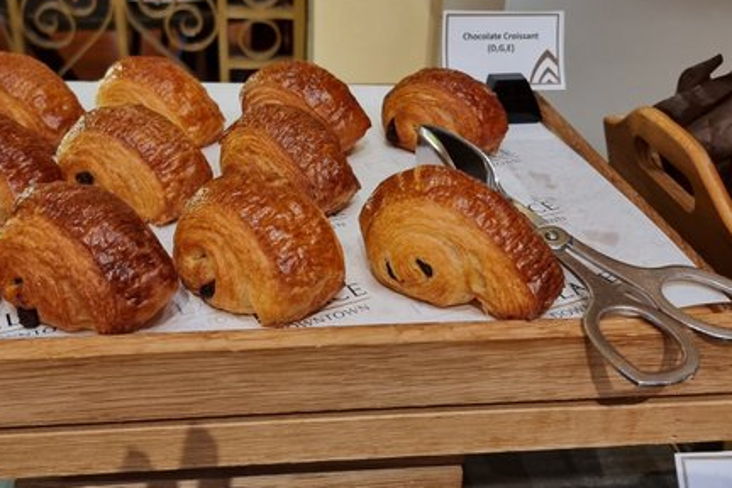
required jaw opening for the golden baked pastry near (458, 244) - 68 mm
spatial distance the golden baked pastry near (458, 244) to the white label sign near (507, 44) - 273 mm
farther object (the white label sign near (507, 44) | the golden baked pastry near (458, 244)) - The white label sign
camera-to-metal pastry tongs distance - 573 mm
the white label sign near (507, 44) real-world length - 90 mm
